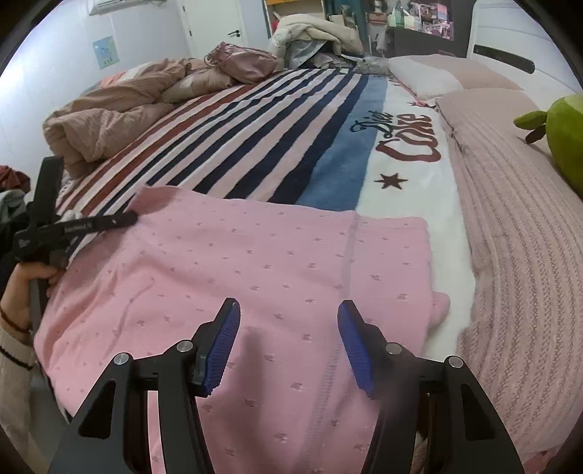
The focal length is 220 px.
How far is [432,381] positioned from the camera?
0.055 m

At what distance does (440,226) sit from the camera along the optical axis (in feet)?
0.611

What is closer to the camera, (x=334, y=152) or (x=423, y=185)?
(x=423, y=185)

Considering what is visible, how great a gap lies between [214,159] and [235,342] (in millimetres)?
318

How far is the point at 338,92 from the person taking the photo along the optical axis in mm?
522

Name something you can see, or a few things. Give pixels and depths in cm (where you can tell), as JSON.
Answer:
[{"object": "green plush toy", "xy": [565, 135]}, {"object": "pink bag", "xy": [244, 64], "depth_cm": 68.1}, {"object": "pink dotted garment", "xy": [255, 263], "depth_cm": 17.5}, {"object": "striped blanket", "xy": [273, 128], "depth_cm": 39.8}, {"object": "crumpled beige duvet", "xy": [109, 120]}, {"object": "ribbed pink cover", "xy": [517, 237]}]

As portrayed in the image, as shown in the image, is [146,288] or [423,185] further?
[423,185]

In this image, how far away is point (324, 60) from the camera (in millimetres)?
1207

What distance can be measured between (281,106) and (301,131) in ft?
0.636

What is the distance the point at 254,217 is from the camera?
0.713 feet

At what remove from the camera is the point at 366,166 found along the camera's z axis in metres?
0.267

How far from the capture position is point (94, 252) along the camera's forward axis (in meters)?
0.200

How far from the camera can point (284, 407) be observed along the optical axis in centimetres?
9.6

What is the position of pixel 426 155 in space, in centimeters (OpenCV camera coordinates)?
(20.9, -13.7, 26.6)

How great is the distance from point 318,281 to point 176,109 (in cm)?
93.0

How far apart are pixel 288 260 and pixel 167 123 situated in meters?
0.726

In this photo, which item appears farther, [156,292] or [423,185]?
[423,185]

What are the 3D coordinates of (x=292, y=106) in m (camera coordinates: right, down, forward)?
(0.015, -0.349, 0.475)
